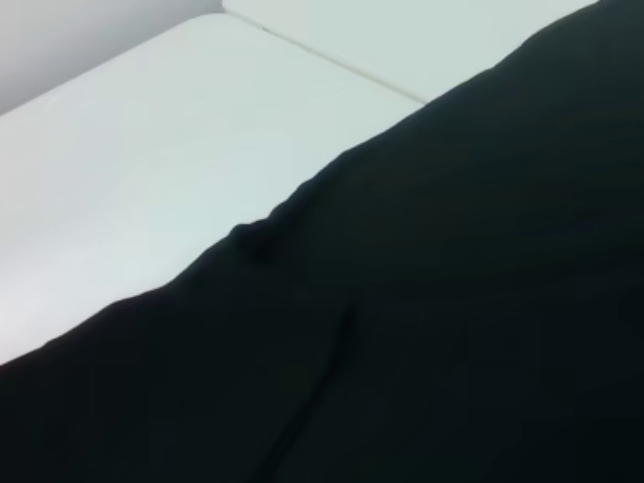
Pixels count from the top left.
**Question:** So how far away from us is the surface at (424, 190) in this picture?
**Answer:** Its depth is about 51.4 centimeters.

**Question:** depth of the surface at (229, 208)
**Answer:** 55.2 centimeters, roughly.

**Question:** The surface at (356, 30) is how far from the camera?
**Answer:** 67.7 centimeters, roughly.

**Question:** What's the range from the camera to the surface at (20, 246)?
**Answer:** Roughly 57.7 centimeters.

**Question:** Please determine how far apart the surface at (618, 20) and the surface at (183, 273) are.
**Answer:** That's roughly 30.0 centimeters.

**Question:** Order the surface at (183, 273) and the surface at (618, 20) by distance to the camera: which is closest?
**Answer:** The surface at (183, 273) is the nearer one.

